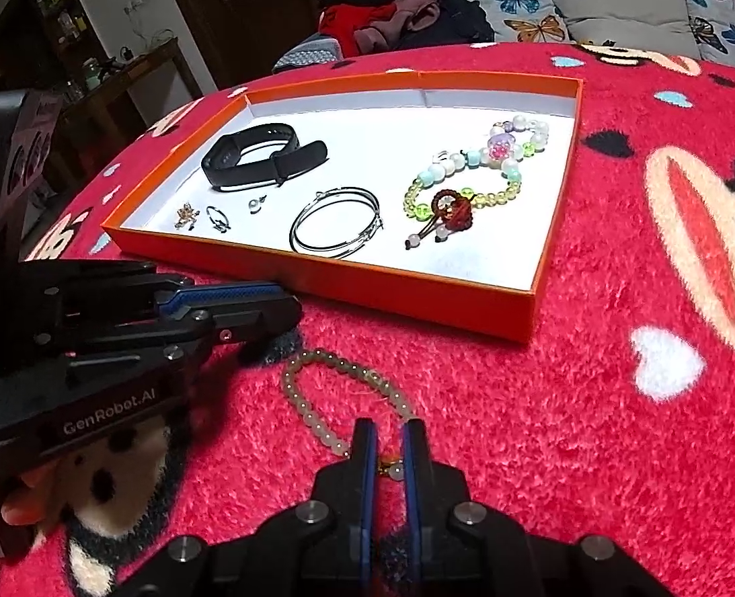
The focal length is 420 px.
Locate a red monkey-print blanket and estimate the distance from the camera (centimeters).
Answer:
(694, 427), 10.2 centimeters

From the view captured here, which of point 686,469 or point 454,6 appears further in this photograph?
point 454,6

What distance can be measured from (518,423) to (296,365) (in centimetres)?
9.1

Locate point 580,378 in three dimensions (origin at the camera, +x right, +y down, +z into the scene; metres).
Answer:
(0.075, 0.027, 0.129)

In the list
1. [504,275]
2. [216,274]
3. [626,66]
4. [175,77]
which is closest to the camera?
[504,275]

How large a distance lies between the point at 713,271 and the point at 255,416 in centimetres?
20.9

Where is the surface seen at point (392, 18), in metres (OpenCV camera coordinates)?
(0.073, -1.019, 1.244)

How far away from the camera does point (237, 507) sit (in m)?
0.130

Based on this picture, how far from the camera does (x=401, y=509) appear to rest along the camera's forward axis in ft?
0.388

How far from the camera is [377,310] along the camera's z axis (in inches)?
6.97

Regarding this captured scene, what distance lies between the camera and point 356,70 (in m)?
0.405

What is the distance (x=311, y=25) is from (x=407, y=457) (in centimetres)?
243.5

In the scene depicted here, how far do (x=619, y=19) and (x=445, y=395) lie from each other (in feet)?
5.679

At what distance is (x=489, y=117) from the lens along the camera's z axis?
0.828 feet

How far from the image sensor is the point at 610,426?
11.4cm

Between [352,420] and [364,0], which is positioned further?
[364,0]

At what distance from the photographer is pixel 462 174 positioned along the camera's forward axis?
0.220 metres

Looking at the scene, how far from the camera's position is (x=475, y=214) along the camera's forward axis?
0.639 feet
